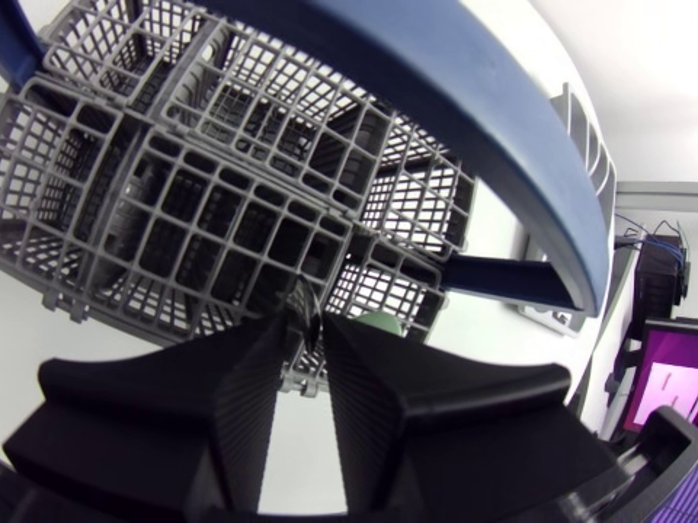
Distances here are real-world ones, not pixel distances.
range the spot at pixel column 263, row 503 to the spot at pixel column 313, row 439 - 10cm
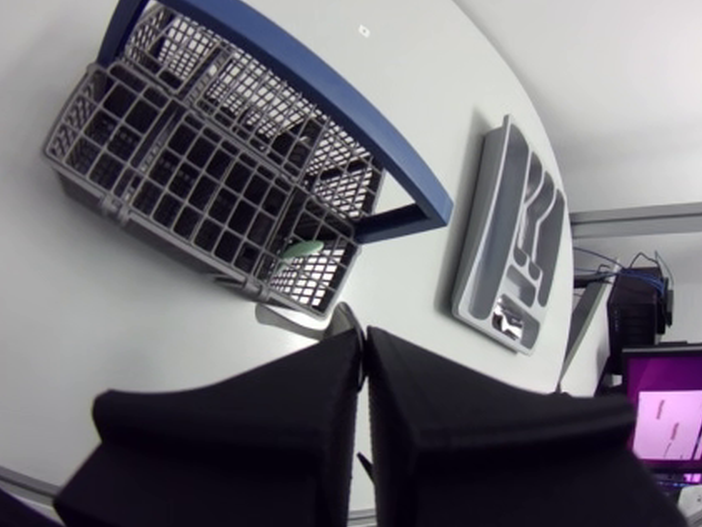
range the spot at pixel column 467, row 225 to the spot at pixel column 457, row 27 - 39cm
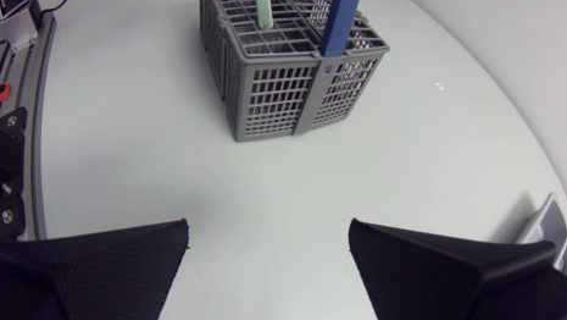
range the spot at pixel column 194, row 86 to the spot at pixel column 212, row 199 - 15cm
